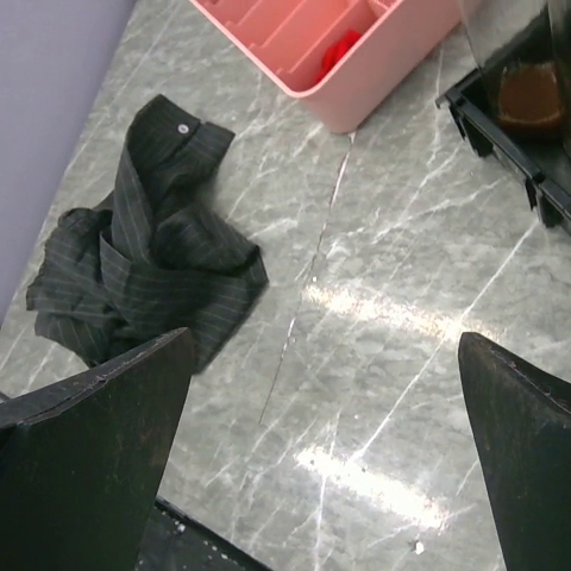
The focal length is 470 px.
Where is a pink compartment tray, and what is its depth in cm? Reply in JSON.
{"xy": [284, 36], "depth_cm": 49.0}
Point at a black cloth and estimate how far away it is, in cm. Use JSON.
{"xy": [144, 264], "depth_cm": 44.5}
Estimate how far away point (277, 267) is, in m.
0.484
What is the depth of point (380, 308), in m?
0.419
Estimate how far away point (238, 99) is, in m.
0.586
